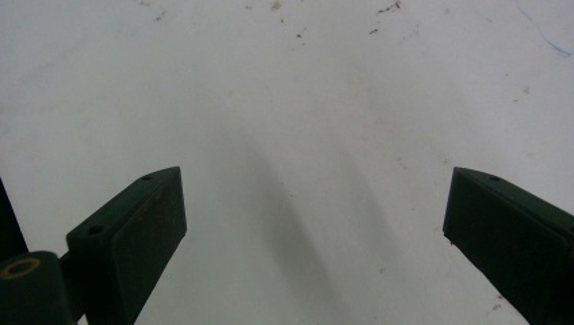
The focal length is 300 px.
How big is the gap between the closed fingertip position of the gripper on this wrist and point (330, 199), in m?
0.05

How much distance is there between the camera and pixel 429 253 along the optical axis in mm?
149

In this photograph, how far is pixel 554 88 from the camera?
0.509ft

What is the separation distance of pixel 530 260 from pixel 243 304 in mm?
126

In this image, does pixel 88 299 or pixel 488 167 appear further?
pixel 488 167

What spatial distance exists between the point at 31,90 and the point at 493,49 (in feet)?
0.86

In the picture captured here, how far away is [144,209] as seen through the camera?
72mm

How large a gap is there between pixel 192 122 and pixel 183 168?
0.03 metres

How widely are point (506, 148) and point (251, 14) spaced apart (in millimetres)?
157

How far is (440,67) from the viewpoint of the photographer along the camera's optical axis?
16.0cm

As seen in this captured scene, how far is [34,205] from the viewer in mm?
164

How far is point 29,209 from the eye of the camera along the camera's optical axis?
16.3 centimetres

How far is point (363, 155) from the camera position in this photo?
157 mm

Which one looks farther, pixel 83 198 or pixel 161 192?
pixel 83 198

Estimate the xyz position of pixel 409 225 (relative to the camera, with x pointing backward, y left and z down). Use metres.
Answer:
(-0.151, -0.063, 0.033)

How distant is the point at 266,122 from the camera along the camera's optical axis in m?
0.16

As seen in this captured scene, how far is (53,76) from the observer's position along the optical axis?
17.1 cm

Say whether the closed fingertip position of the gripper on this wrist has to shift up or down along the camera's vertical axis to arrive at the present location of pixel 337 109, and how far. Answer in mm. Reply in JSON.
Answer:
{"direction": "up", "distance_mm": 35}

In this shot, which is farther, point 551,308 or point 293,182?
point 293,182

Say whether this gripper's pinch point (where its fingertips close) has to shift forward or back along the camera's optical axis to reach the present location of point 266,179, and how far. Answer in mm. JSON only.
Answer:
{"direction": "forward", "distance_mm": 46}

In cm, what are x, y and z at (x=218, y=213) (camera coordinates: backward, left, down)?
(-15.8, 3.6, 2.7)

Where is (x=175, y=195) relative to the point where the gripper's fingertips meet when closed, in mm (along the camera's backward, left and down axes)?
(24, 42, 4)

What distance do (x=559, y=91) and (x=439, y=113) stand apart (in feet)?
0.21

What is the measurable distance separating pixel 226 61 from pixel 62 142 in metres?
0.10

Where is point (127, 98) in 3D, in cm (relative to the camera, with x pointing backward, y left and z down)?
(-16.8, 9.1, -3.7)
